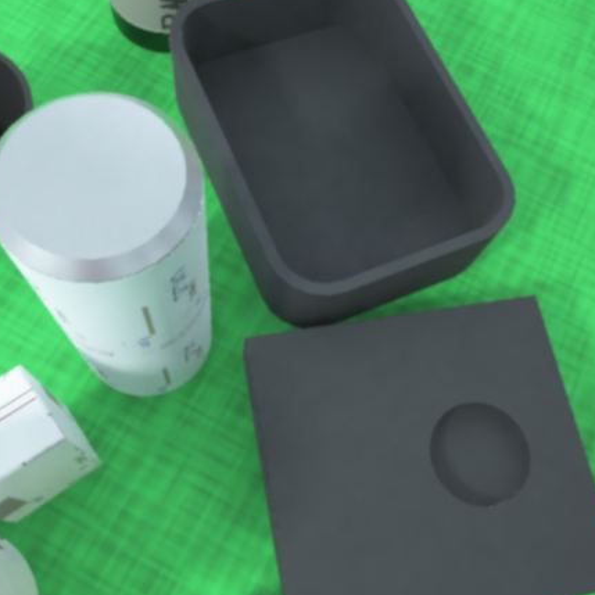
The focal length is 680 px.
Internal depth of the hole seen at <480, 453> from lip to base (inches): 0.3 inches
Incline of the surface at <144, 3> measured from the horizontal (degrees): 90 degrees
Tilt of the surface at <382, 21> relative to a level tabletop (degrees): 90 degrees
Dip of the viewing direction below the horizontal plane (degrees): 69 degrees
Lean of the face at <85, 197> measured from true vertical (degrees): 90 degrees
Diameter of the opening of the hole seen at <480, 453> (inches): 1.5 inches
